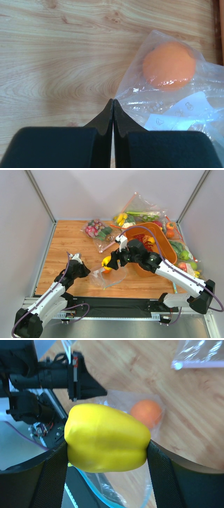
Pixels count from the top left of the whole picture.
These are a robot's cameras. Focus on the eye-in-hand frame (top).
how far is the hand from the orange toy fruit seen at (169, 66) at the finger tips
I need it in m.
0.10 metres.

